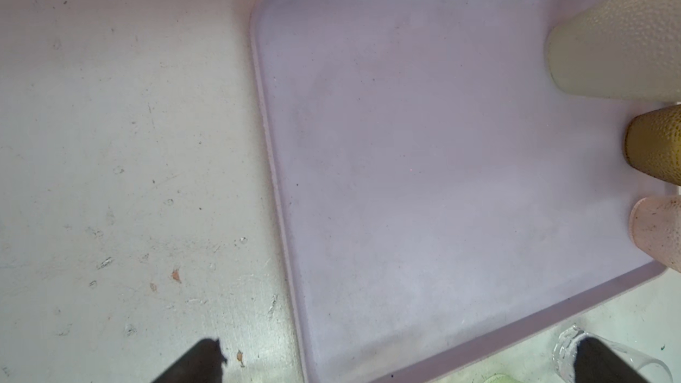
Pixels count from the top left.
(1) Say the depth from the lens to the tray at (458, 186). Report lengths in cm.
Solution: 27.9 centimetres
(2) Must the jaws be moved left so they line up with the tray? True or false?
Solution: false
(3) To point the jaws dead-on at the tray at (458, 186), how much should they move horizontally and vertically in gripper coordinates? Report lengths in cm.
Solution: right 4.7 centimetres, then down 5.7 centimetres
